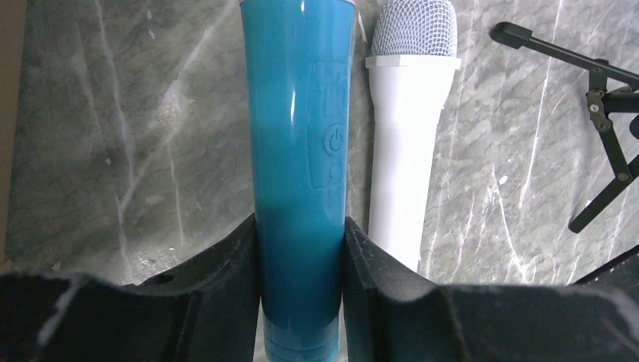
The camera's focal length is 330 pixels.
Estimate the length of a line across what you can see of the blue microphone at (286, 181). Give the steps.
Real size ≈ 3.0 cm
Edges: (253, 181), (345, 181)
Apparent size = 345 - 253 = 92 px
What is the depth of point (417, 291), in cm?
6.8
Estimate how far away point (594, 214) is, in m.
0.263
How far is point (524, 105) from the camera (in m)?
0.240
